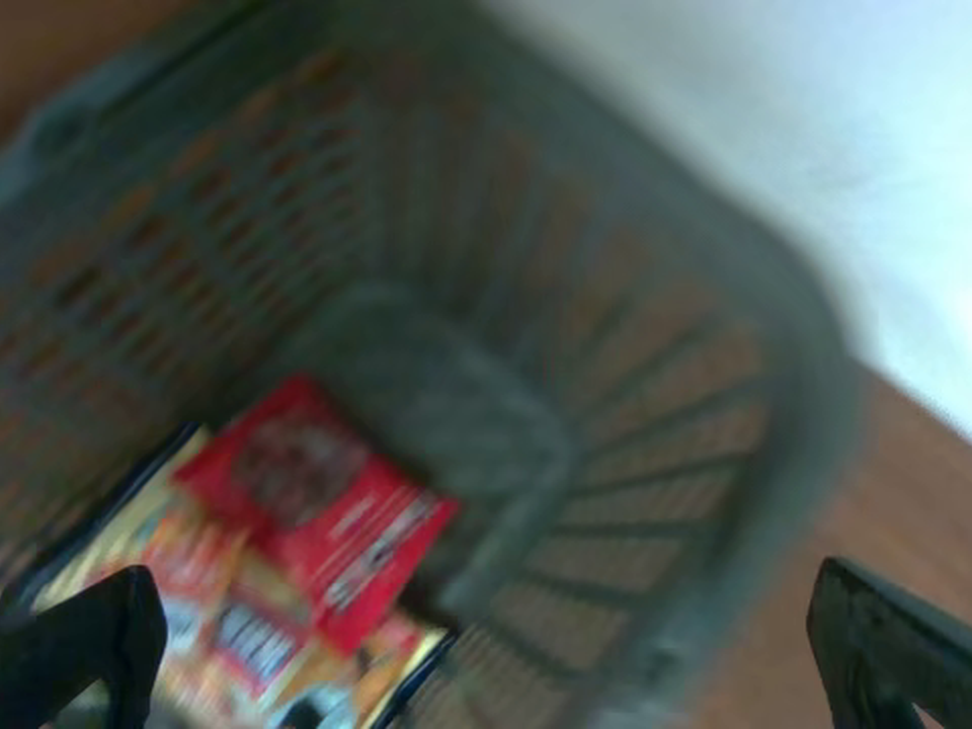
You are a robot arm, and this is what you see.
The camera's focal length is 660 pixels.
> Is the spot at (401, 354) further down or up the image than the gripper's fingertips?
Up.
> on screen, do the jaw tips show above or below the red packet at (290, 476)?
Below.
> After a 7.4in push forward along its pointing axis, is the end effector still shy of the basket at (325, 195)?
Yes.
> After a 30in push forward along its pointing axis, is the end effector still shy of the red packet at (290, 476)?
No.
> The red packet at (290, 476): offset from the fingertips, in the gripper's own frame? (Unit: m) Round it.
left: 0.13, down: 0.18, forward: 0.27
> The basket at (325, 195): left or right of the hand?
left
